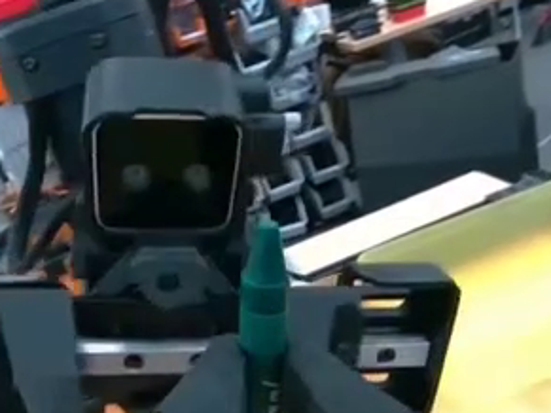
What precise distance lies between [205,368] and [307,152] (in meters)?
2.29

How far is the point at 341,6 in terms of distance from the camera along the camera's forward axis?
8.760 ft

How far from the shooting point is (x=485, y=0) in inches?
92.95

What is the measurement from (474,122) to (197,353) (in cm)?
200.0

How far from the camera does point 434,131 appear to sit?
2094mm

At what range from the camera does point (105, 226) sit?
0.19 meters

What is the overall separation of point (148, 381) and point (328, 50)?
2335mm

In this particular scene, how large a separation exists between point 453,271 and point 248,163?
0.52m

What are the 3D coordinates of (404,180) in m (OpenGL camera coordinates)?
(0.422, 0.081, -2.136)

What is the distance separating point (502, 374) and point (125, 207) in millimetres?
398

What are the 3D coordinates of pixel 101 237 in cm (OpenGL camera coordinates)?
(-5.5, -1.0, -18.7)

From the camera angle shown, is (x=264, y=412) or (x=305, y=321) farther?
(x=305, y=321)

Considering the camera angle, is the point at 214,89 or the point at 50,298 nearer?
the point at 50,298

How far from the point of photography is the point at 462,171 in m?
2.06

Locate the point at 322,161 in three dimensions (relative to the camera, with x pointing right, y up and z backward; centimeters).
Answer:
(17.1, 16.6, -240.3)

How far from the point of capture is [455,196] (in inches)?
32.81

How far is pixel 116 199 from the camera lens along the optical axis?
18.6cm

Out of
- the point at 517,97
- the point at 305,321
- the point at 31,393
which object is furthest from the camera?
the point at 517,97

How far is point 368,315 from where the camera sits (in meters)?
0.20

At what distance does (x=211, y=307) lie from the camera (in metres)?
0.19

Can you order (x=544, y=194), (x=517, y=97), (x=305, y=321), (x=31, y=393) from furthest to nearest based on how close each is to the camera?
(x=517, y=97)
(x=544, y=194)
(x=305, y=321)
(x=31, y=393)

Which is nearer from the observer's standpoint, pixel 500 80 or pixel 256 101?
pixel 256 101

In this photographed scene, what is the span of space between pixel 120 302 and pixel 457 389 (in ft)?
1.25
